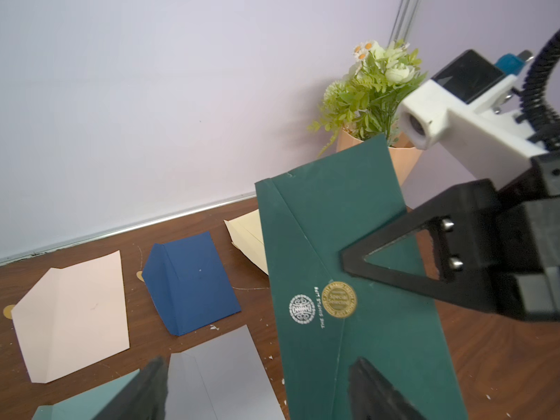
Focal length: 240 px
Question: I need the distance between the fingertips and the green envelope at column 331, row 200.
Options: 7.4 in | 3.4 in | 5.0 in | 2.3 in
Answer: 5.0 in

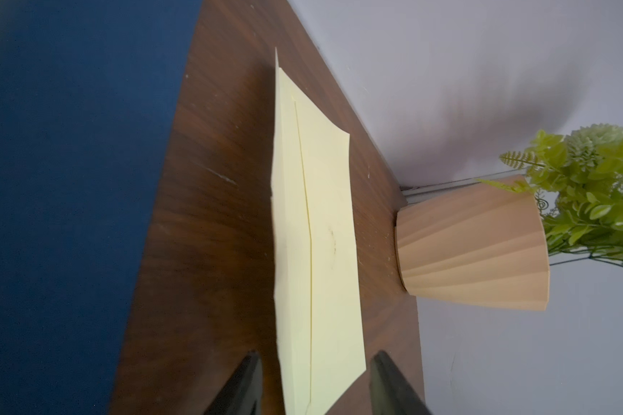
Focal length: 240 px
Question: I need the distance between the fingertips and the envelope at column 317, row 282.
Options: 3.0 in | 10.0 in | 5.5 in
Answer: 3.0 in

